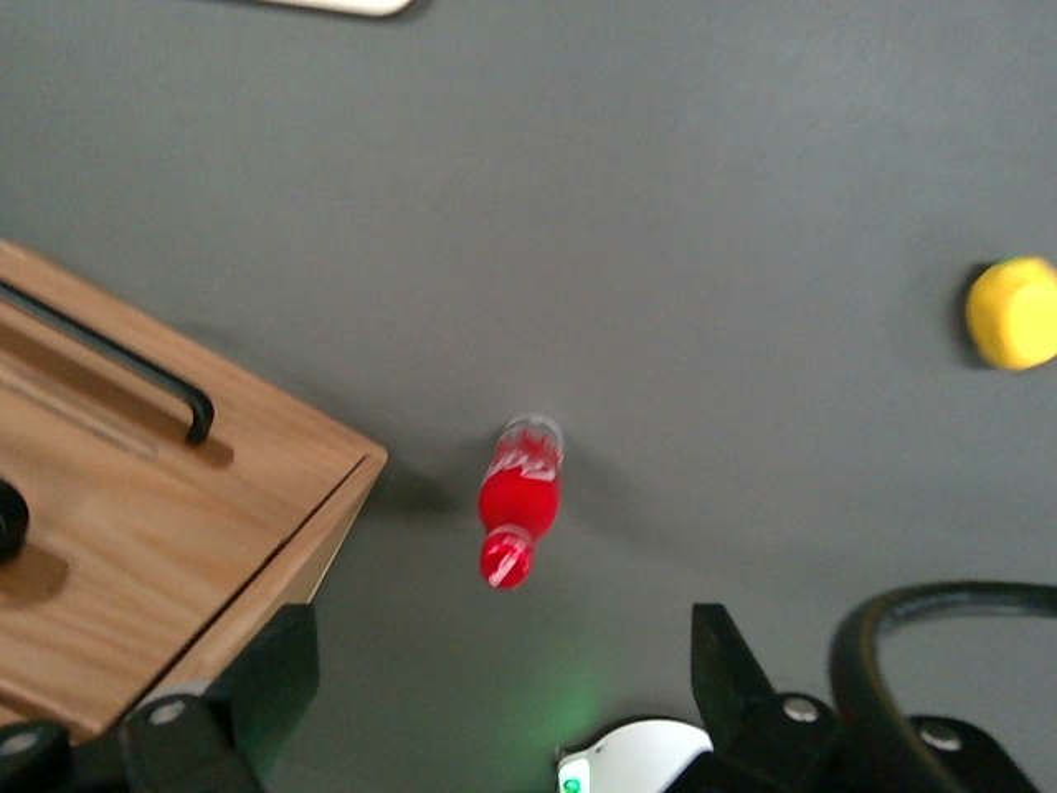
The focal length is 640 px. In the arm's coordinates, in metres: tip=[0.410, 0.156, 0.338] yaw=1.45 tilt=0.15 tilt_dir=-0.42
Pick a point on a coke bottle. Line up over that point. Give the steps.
Coke bottle: pixel (519, 496)
Going straight down, the gripper lands at: (545, 341)
Gap right in the image ≈ -0.013 m
Gap up in the image ≈ -0.072 m
Image right, in the arm's axes = (cos(yaw), sin(yaw)) = (cos(1.45), sin(1.45)) = (0.121, 0.993)
Image up, in the arm's axes = (-sin(yaw), cos(yaw)) = (-0.993, 0.121)
Move = gap right · image right + gap up · image up = -0.013 · (0.121, 0.993) + (-0.072) · (-0.993, 0.121) = (0.070, -0.022) m
Target = tip + move = (0.410, 0.156) + (0.070, -0.022) = (0.480, 0.134) m
Length of the move = √(0.070² + (-0.022)²) = 0.073 m
Lined up to begin with (within 0.02 m)? 0.073 ≥ 0.02, so no
